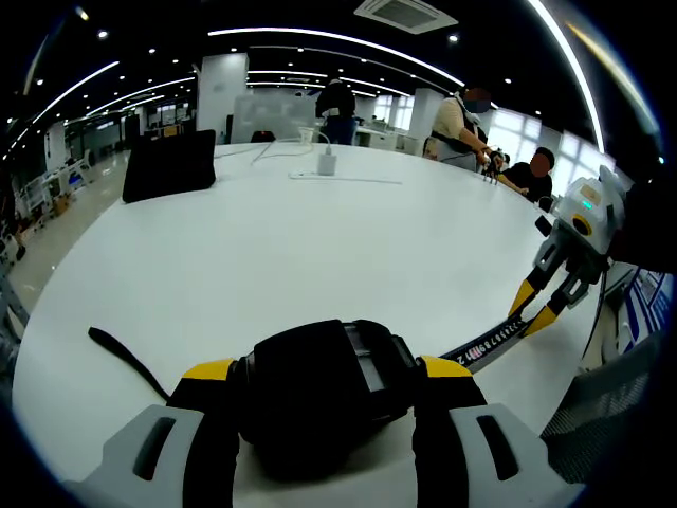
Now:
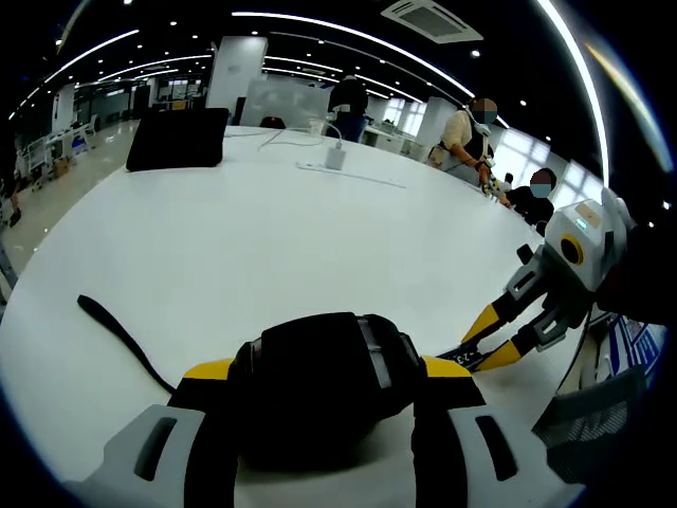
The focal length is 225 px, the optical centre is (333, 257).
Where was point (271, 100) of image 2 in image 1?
[259, 113]
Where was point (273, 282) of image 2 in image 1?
[275, 295]
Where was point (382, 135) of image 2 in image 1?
[374, 134]
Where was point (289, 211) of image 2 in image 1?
[286, 222]
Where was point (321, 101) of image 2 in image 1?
[308, 108]
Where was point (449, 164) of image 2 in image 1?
[444, 155]
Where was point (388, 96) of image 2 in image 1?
[375, 94]
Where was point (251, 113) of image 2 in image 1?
[241, 130]
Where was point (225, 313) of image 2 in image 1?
[230, 332]
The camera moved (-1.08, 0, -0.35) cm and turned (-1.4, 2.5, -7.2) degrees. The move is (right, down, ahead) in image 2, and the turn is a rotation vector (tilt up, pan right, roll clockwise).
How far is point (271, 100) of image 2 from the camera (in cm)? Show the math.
Match in image 1: (259, 113)
Lens distortion: too large to triangulate
Estimated depth ~ 89.5 cm
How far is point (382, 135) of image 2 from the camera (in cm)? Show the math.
Match in image 1: (374, 134)
Lens distortion: too large to triangulate
Estimated depth ~ 310.5 cm
